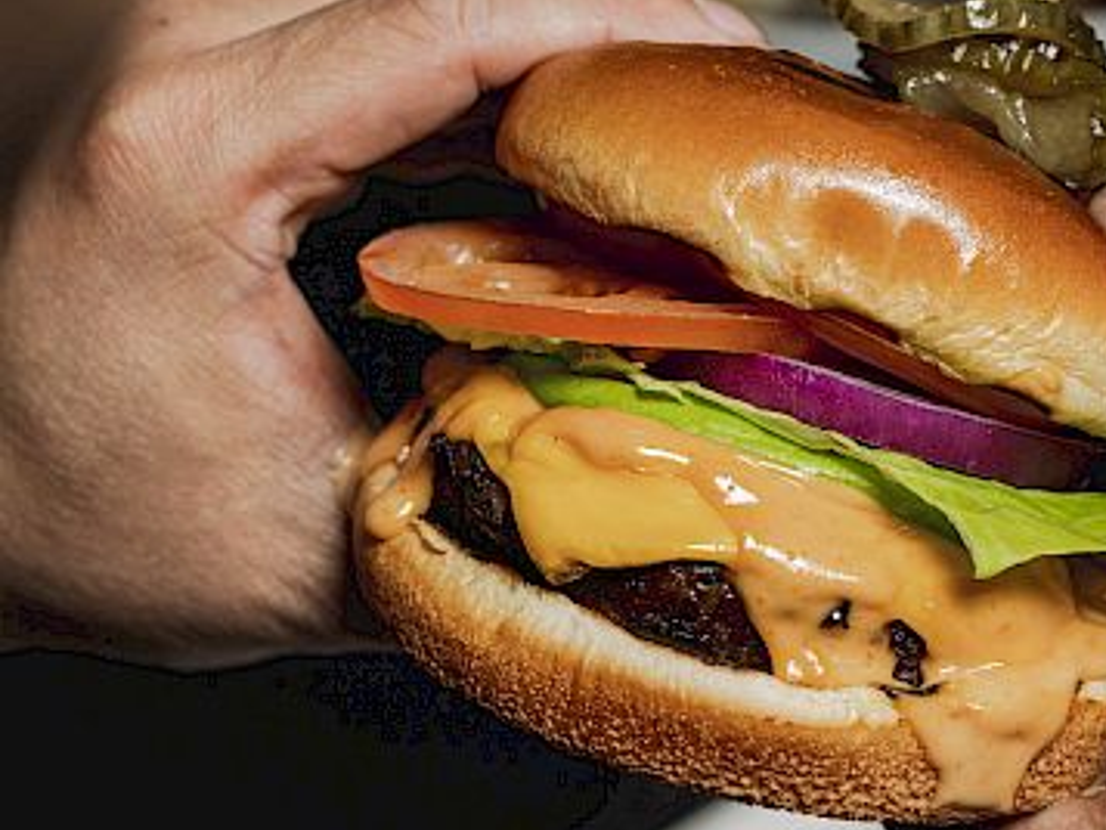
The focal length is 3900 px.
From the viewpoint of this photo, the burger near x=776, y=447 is 53.6 cm away.
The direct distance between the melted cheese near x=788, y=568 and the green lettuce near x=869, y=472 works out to 1.9 cm.
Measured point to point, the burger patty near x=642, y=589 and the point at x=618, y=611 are 0.5 cm apart.
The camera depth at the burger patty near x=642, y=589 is 53.2 cm.
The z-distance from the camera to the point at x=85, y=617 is 62.1 cm.
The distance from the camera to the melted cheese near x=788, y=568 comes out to 52.7 cm.
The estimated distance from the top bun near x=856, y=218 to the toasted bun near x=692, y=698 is 6.8 cm.
